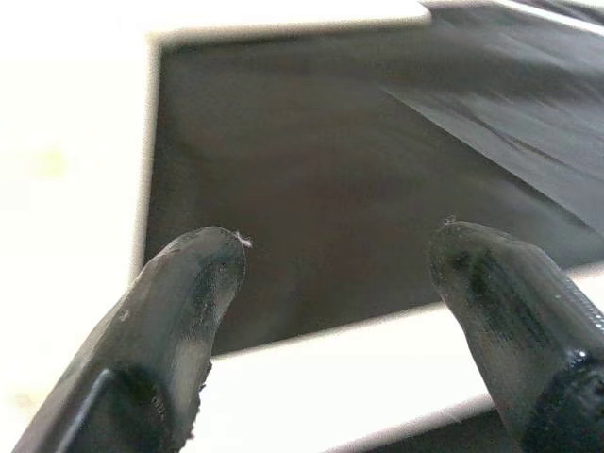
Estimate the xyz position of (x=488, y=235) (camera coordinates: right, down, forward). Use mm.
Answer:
(39, 2, 83)

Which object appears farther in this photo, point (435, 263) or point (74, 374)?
point (435, 263)

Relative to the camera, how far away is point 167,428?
6.3cm

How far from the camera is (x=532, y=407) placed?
6.4 centimetres

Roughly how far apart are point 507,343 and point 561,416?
0.51 inches

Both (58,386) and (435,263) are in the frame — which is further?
(435,263)

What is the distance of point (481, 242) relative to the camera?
82mm

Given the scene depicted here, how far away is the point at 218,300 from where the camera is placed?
80 mm

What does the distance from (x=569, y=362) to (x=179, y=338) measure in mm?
60

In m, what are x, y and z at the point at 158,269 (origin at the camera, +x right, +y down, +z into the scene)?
(-0.028, 0.008, 0.071)

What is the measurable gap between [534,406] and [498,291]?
2.0 centimetres

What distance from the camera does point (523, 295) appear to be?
66mm

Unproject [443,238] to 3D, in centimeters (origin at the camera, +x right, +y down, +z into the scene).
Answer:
(3.4, 0.3, 9.4)

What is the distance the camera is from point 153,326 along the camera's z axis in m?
0.060

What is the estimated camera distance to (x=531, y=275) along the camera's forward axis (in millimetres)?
69

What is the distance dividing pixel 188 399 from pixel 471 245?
0.065 m

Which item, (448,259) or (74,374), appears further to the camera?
(448,259)

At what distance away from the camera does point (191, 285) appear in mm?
70

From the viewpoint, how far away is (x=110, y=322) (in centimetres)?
6.1
